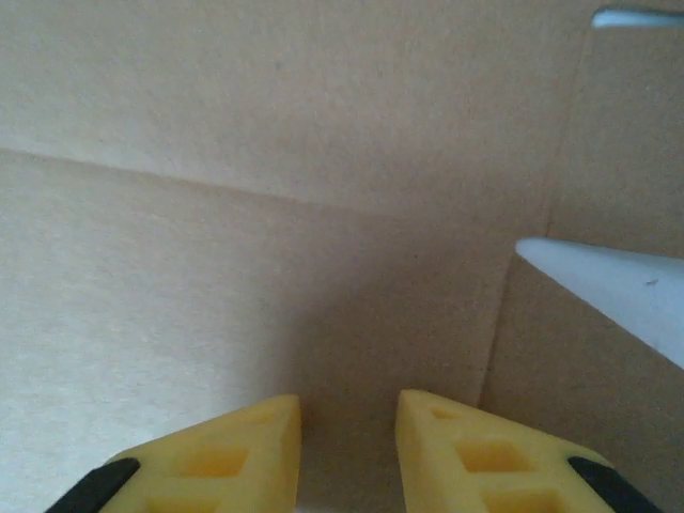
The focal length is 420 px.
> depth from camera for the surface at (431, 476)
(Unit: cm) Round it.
6 centimeters
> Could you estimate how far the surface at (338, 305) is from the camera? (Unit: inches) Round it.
4 inches
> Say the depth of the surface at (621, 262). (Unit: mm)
88 millimeters
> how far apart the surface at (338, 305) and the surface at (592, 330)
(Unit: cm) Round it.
6 centimeters
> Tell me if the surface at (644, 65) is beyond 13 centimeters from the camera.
No
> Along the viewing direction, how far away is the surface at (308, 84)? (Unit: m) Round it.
0.10 meters
